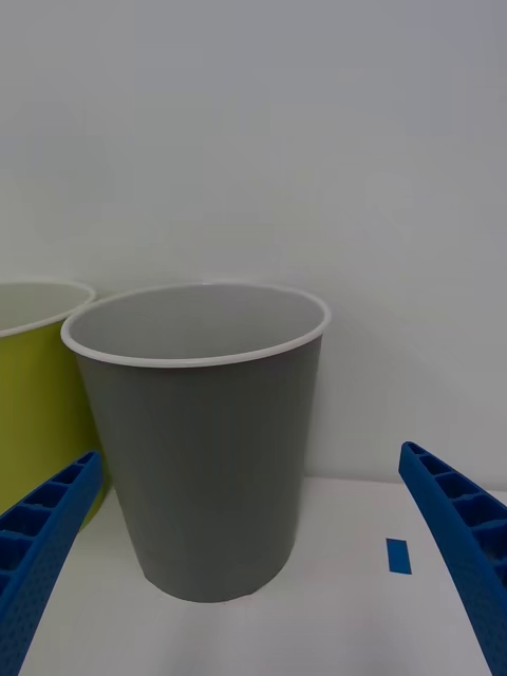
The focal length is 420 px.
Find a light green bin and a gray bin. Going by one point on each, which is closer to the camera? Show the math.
Light green bin: at (32, 412), depth ≈ 33.6 cm
Gray bin: at (212, 454), depth ≈ 27.8 cm
Comparison: 27.8 < 33.6
Closer: gray bin
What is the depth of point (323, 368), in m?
0.447
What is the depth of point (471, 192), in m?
0.358
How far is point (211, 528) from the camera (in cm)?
30.8
